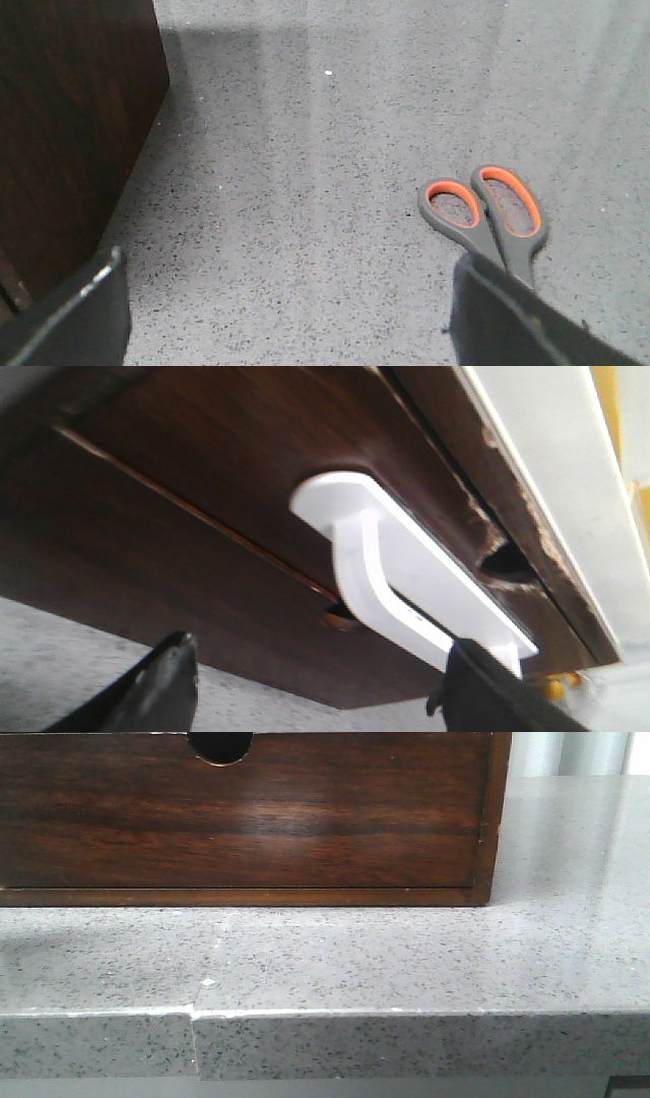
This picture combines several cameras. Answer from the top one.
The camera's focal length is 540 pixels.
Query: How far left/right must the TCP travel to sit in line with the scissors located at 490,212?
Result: Right by 13 centimeters.
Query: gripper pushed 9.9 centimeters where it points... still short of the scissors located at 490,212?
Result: Yes.
